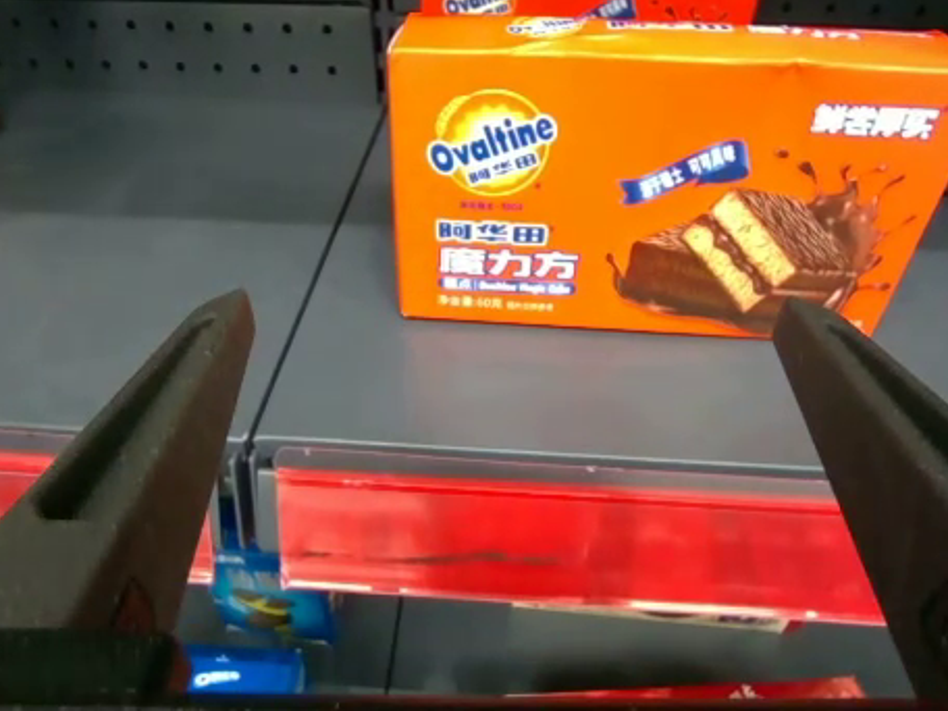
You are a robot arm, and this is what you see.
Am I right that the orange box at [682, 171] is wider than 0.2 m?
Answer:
No.
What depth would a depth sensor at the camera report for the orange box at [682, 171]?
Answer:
Seen from the camera, the orange box at [682, 171] lies at a depth of 0.236 m.
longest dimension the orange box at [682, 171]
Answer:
Along its longest axis, the orange box at [682, 171] measures 0.188 m.
